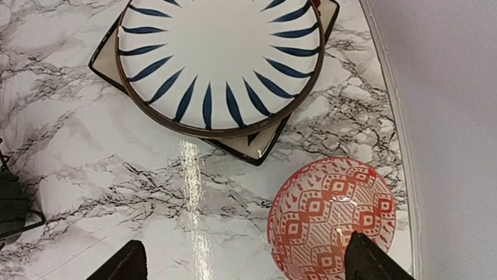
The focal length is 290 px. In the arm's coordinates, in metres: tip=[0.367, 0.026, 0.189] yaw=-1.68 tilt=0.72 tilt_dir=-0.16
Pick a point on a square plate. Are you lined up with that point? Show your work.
Square plate: at (252, 149)
Where the gripper would land if it went straight down: (234, 213)
Offset right in the image ≈ 0.016 m
Offset up in the image ≈ 0.061 m
Image right, in the arm's axes = (cos(yaw), sin(yaw)) = (cos(-1.68), sin(-1.68)) = (-0.109, -0.994)
Image up, in the arm's axes = (-sin(yaw), cos(yaw)) = (0.994, -0.109)
Move = offset right * image right + offset up * image up = 0.016 * (-0.109, -0.994) + 0.061 * (0.994, -0.109) = (0.059, -0.023) m
Goal = tip + move = (0.367, 0.026) + (0.059, -0.023) = (0.426, 0.003) m
Distance to move = sqrt(0.059^2 + (-0.023)^2) = 0.063 m
Lined up (within 0.02 m)? 0.063 >= 0.02, so no
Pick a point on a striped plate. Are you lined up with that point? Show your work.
Striped plate: at (219, 48)
Where the gripper would land if it went straight down: (234, 213)
Offset right in the image ≈ -0.014 m
Offset up in the image ≈ 0.157 m
Image right, in the arm's axes = (cos(yaw), sin(yaw)) = (cos(-1.68), sin(-1.68)) = (-0.109, -0.994)
Image up, in the arm's axes = (-sin(yaw), cos(yaw)) = (0.994, -0.109)
Move = offset right * image right + offset up * image up = -0.014 * (-0.109, -0.994) + 0.157 * (0.994, -0.109) = (0.158, -0.003) m
Goal = tip + move = (0.367, 0.026) + (0.158, -0.003) = (0.525, 0.023) m
Distance to move = sqrt(0.158^2 + (-0.003)^2) = 0.158 m
Lined up (within 0.02 m)? 0.158 >= 0.02, so no
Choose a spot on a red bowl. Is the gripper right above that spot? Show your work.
Red bowl: at (336, 196)
Where the gripper would land if it went straight down: (234, 213)
Offset right in the image ≈ 0.099 m
Offset up in the image ≈ 0.012 m
Image right, in the arm's axes = (cos(yaw), sin(yaw)) = (cos(-1.68), sin(-1.68)) = (-0.109, -0.994)
Image up, in the arm's axes = (-sin(yaw), cos(yaw)) = (0.994, -0.109)
Move = offset right * image right + offset up * image up = 0.099 * (-0.109, -0.994) + 0.012 * (0.994, -0.109) = (0.001, -0.100) m
Goal = tip + move = (0.367, 0.026) + (0.001, -0.100) = (0.368, -0.074) m
Distance to move = sqrt(0.001^2 + (-0.100)^2) = 0.100 m
Lined up (within 0.02 m)? 0.100 >= 0.02, so no
